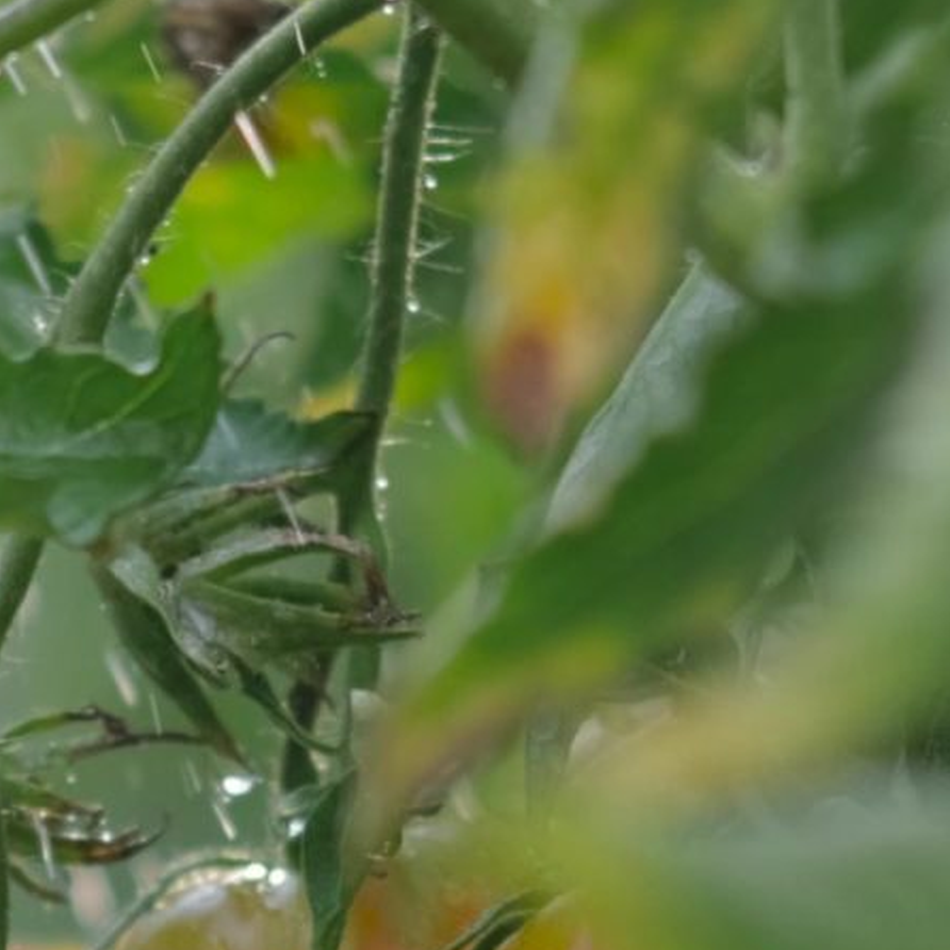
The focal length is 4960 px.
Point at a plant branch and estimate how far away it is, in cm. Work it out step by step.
Position in the image: (395, 256)
Edges: (354, 531), (420, 11)
Apparent span = sqrt((420 - 354)^2 + (531 - 11)^2) = 524 px
True span ≈ 6.6 cm
Depth = focal length * true span / apparent span = 4960 * 6.6 / 524 = 62.5 cm
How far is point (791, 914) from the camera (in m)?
0.33
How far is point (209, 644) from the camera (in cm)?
57.0
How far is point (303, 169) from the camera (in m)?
0.81
